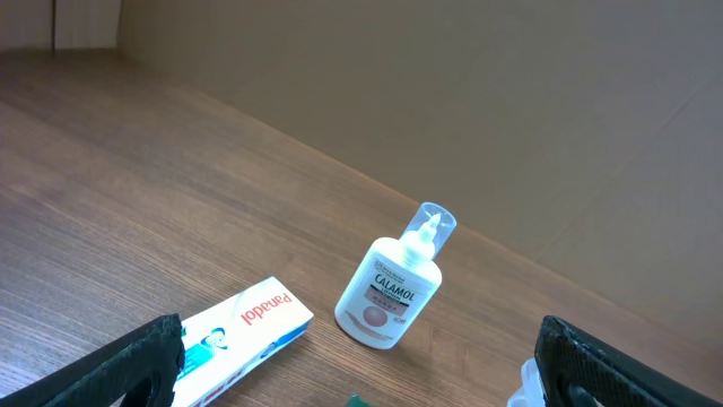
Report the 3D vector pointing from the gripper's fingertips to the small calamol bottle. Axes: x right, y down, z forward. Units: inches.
1.1, 1.4, 7.6
